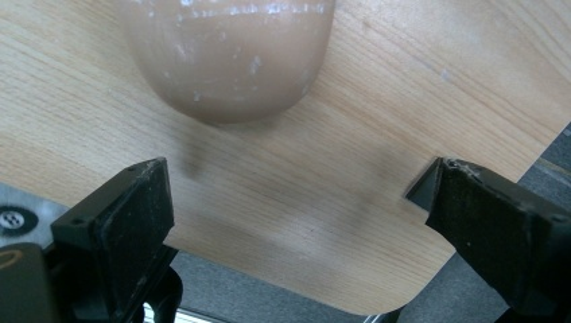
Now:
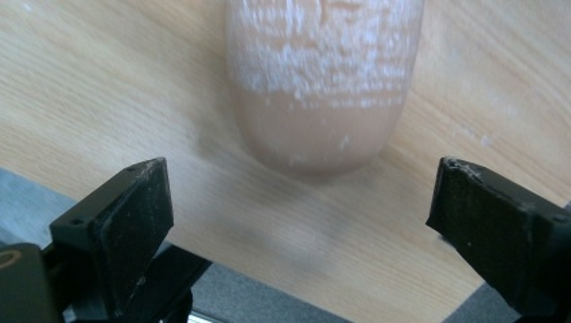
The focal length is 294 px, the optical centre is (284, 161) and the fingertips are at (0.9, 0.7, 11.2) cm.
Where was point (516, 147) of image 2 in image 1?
[481, 82]
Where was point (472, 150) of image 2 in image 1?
[430, 88]
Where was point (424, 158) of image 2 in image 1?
[377, 100]
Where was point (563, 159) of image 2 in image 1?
[537, 95]
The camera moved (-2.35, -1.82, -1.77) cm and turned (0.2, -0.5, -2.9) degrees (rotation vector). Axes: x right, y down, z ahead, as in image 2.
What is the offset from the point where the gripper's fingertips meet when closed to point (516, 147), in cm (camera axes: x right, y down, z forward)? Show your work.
Match in image 1: (481, 82)
Lens distortion: small
With the camera's turn undone = (481, 82) rotated by (-0.2, 0.5, 2.9) degrees = (488, 93)
Disparity in y = 93 - 147 = -54 px
Pixels from centre = 93 - 161 = -68 px
Depth = (focal length * move down - pixels from centre * move ahead) / disparity = (294 * (-1.82) - (-68) * (-1.77)) / (-54) = (-535.08 - 120.36) / (-54) = -655.44 / (-54) = 12.1 cm
Right of the camera = (x - centre x) * depth / focal length = (516 - 284) * 12.1 / 294 = 9.5 cm
Down from the camera = (y - centre y) * depth / focal length = (147 - 161) * 12.1 / 294 = -0.6 cm
From the fingertips = (right, down, depth) - fingertips = (9.5, -0.6, 12.1) - (0.9, 0.7, 11.2) = (8.6, -1.3, 0.9) cm
Between the fingers? no
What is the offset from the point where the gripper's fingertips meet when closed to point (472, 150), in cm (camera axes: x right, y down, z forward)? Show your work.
Match in image 1: (430, 88)
Lens distortion: small
With the camera's turn undone = (430, 88) rotated by (-0.2, 0.5, 2.9) degrees = (437, 96)
Disparity in y = 96 - 150 = -54 px
Pixels from centre = 96 - 161 = -65 px
Depth = (focal length * move down - pixels from centre * move ahead) / disparity = (294 * (-1.82) - (-65) * (-1.77)) / (-54) = (-535.08 - 115.05) / (-54) = -650.13 / (-54) = 12.0 cm
Right of the camera = (x - centre x) * depth / focal length = (472 - 284) * 12.0 / 294 = 7.7 cm
Down from the camera = (y - centre y) * depth / focal length = (150 - 161) * 12.0 / 294 = -0.4 cm
From the fingertips = (right, down, depth) - fingertips = (7.7, -0.4, 12.0) - (0.9, 0.7, 11.2) = (6.8, -1.1, 0.8) cm
Between the fingers? no
